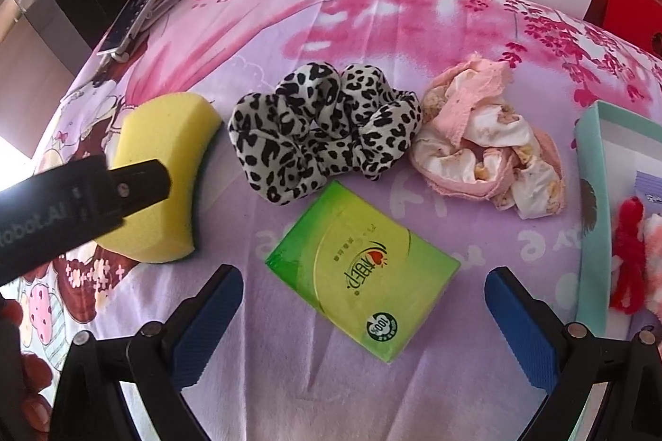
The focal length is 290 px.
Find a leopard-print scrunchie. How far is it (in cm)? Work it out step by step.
Pixel: (322, 136)
Edges: (309, 62), (339, 175)
Size in the image = √((339 − 309)² + (175 − 62)²) = 117 px
Real size ≈ 5.6 cm
Depth = focal length × real size ÷ size in the image = 290 × 5.6 ÷ 117 = 13.9 cm
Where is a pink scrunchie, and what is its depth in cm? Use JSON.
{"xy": [489, 160], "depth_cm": 11.7}
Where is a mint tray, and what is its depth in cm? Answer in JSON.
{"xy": [593, 189], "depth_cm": 11.2}
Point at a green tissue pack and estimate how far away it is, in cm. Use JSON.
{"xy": [361, 269], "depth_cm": 10.5}
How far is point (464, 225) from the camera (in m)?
0.130
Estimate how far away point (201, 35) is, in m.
0.221
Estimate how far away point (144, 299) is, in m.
0.125
